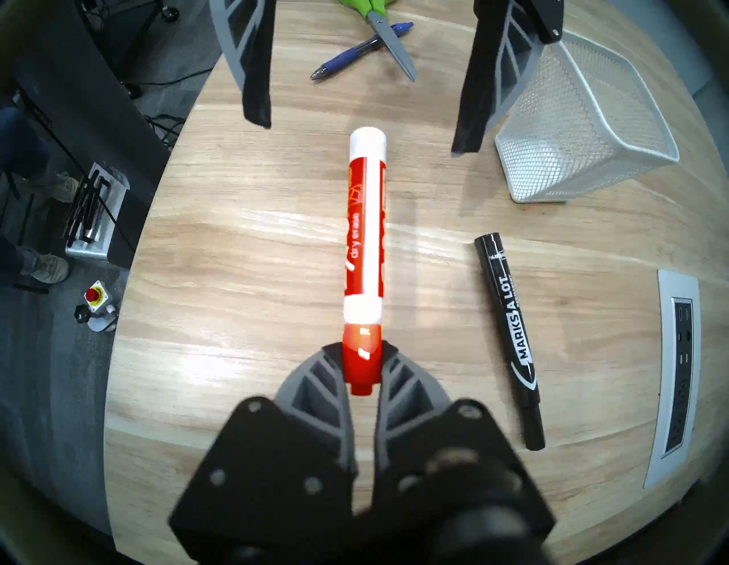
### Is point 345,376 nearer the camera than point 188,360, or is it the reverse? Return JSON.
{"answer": "point 345,376"}

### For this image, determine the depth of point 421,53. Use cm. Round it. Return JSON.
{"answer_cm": 25}

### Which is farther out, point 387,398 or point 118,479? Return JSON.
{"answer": "point 118,479"}

